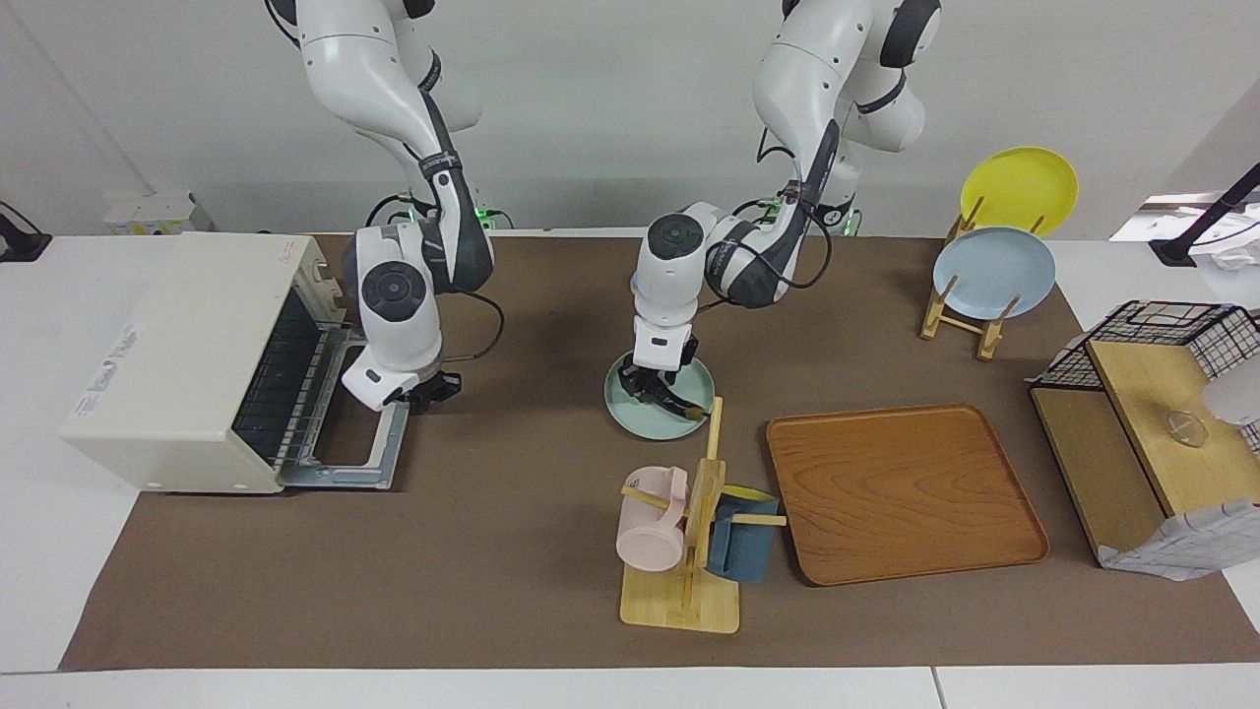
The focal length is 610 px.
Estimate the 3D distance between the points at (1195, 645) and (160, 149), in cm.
248.2
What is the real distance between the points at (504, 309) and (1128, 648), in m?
1.071
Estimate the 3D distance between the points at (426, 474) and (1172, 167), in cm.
242.8
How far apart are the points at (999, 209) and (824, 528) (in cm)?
71.5
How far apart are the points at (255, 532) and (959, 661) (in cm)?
99.0
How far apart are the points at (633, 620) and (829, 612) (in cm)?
26.9
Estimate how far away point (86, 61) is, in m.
1.509
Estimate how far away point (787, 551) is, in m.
0.876
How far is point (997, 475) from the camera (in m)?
0.948
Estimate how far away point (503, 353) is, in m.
1.072
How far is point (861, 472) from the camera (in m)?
0.945
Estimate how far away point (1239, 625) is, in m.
0.836
